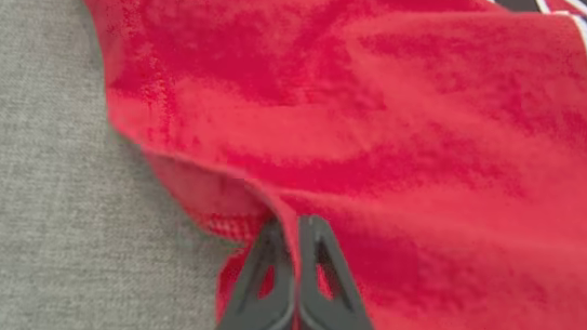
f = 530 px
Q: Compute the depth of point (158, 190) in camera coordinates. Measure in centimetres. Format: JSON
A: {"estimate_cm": 14.4}
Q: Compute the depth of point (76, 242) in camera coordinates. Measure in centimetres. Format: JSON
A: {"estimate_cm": 12.9}
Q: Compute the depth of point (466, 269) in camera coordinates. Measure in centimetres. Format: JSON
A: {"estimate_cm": 12.8}
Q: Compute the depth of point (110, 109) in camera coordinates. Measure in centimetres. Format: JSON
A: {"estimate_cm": 15.3}
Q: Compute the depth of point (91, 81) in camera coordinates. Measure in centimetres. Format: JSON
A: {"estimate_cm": 16.6}
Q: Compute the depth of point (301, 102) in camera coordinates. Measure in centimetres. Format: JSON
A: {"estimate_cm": 16.2}
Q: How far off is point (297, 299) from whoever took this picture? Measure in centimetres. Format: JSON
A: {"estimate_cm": 8.3}
